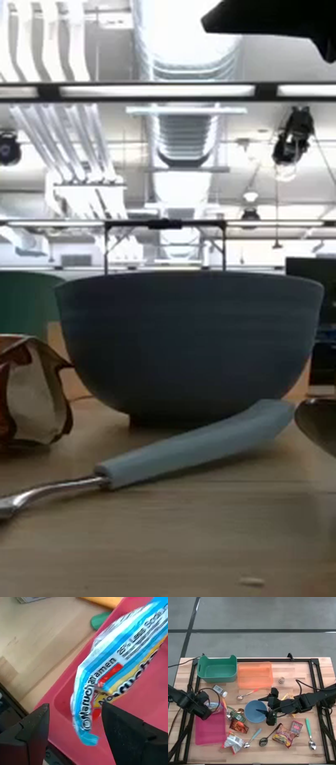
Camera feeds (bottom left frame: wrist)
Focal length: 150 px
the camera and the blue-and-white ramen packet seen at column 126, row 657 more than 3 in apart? yep
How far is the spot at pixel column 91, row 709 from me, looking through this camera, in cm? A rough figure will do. 12 cm
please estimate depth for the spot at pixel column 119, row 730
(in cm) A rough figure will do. 8 cm
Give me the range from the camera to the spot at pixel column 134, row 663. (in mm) 121 mm
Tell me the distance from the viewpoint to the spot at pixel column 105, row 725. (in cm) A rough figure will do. 10 cm
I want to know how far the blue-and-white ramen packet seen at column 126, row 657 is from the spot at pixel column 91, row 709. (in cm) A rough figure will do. 5 cm
